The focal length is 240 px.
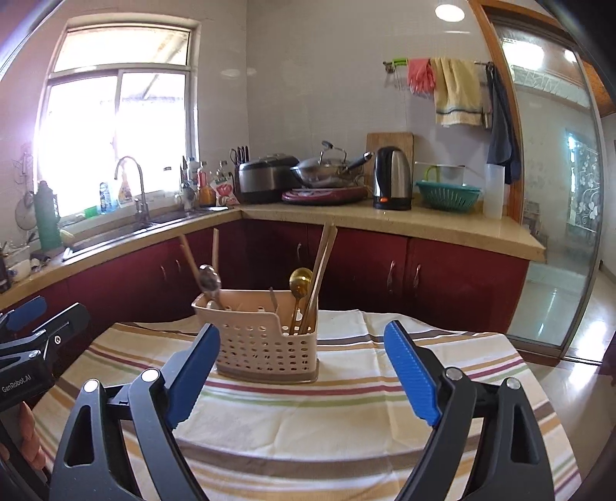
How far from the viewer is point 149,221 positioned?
106.6 centimetres

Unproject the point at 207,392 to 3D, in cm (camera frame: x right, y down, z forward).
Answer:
(-15.9, 21.8, 33.8)

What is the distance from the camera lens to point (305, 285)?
364 millimetres

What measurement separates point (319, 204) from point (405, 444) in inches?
33.34

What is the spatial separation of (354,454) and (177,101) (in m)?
1.951

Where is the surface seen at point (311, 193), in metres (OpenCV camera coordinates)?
(0.045, -0.290, 0.936)

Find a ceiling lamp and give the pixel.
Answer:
(450, 11)

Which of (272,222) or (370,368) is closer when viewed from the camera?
(370,368)

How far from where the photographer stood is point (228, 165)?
4.227 ft

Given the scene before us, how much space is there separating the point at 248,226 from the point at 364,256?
21.89 inches

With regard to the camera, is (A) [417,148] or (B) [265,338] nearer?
(B) [265,338]

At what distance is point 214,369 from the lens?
0.393 m

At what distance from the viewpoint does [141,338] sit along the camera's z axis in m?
0.464

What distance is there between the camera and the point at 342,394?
0.332 metres

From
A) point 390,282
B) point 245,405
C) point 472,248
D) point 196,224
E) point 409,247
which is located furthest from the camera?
point 196,224

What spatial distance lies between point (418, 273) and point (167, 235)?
0.850 m

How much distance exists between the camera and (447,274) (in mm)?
579

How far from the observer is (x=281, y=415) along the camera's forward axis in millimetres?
300
